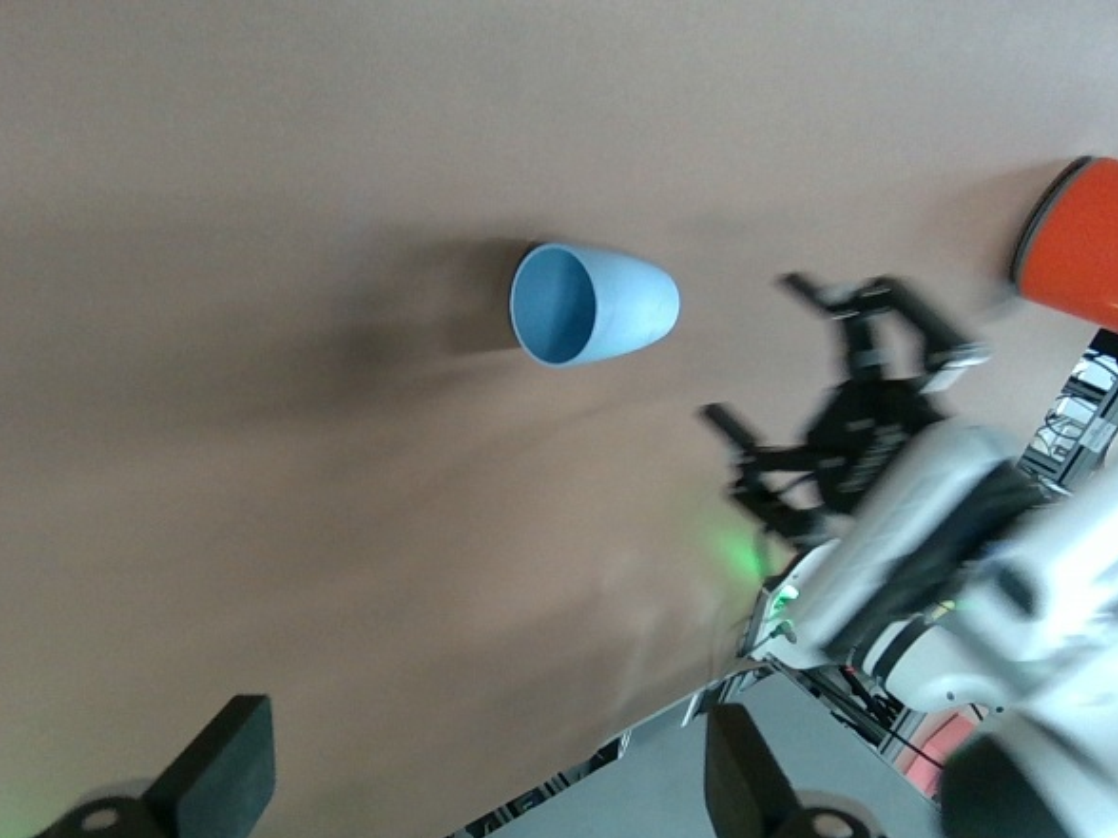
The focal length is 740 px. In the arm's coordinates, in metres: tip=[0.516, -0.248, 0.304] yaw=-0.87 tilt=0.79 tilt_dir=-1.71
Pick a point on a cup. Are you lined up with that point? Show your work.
Cup: pixel (588, 304)
Going straight down, the gripper lands at: (168, 289)
Gap right in the image ≈ 0.242 m
Gap up in the image ≈ -0.063 m
Image right, in the arm's axes = (cos(yaw), sin(yaw)) = (cos(-0.87), sin(-0.87)) = (0.645, -0.764)
Image up, in the arm's axes = (-sin(yaw), cos(yaw)) = (0.764, 0.645)
Move = gap right · image right + gap up · image up = 0.242 · (0.645, -0.764) + (-0.063) · (0.764, 0.645) = (0.108, -0.226) m
Goal = tip + move = (0.516, -0.248) + (0.108, -0.226) = (0.624, -0.474) m
Length of the move = √(0.108² + (-0.226)²) = 0.250 m
Lined up (within 0.02 m)? 0.250 ≥ 0.02, so no
